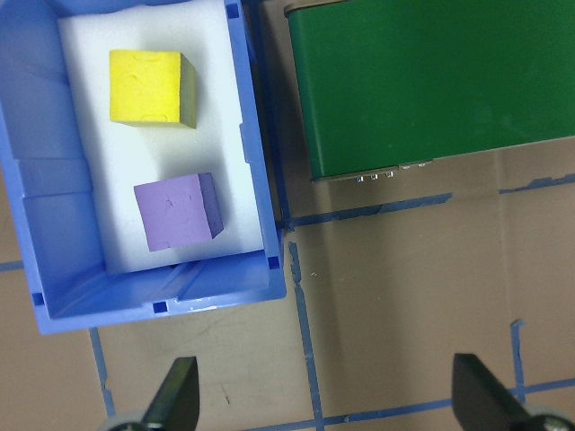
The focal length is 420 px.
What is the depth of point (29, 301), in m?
0.46
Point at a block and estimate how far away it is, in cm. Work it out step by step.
Location: (178, 206)
Opposite edges: (142, 219), (217, 204)
Size in pixels = √((217 - 142)² + (219 - 204)²) = 76 px
True size ≈ 7.2 cm
Distance = focal length · true size / size in pixels = 420 · 7.2 / 76 = 39.8 cm
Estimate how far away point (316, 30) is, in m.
0.36
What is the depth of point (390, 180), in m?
0.44
